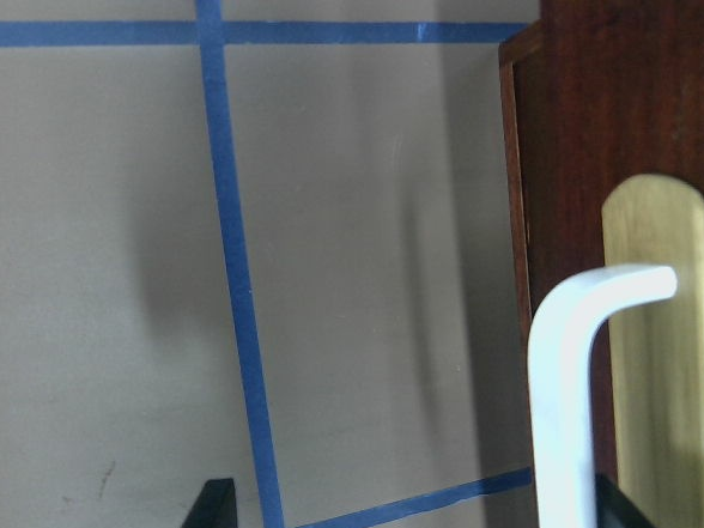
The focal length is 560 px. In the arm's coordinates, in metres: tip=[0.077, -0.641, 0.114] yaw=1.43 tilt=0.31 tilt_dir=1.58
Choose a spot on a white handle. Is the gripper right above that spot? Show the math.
White handle: pixel (571, 314)
Spot straight below the gripper: (312, 393)
Gap right in the picture: about 0.033 m
Gap up in the picture: about 0.052 m
Picture right, in the arm's axes = (cos(yaw), sin(yaw)) = (cos(1.43), sin(1.43)) = (0.140, 0.990)
Picture up, in the arm's axes = (-sin(yaw), cos(yaw)) = (-0.990, 0.140)
Move = gap right * picture right + gap up * picture up = 0.033 * (0.140, 0.990) + 0.052 * (-0.990, 0.140) = (-0.047, 0.040) m
New position = tip + move = (0.077, -0.641) + (-0.047, 0.040) = (0.030, -0.601) m
Length of the move = sqrt((-0.047)^2 + 0.040^2) = 0.062 m
Lined up (within 0.02 m)? 0.062 >= 0.02, so no
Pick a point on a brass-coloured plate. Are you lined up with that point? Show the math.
Brass-coloured plate: pixel (656, 216)
Spot straight below the gripper: (312, 393)
Gap right in the picture: about 0.061 m
Gap up in the picture: about 0.076 m
Picture right, in the arm's axes = (cos(yaw), sin(yaw)) = (cos(1.43), sin(1.43)) = (0.140, 0.990)
Picture up, in the arm's axes = (-sin(yaw), cos(yaw)) = (-0.990, 0.140)
Move = gap right * picture right + gap up * picture up = 0.061 * (0.140, 0.990) + 0.076 * (-0.990, 0.140) = (-0.067, 0.071) m
New position = tip + move = (0.077, -0.641) + (-0.067, 0.071) = (0.010, -0.570) m
Length of the move = sqrt((-0.067)^2 + 0.071^2) = 0.098 m
Lined up (within 0.02 m)? 0.098 >= 0.02, so no
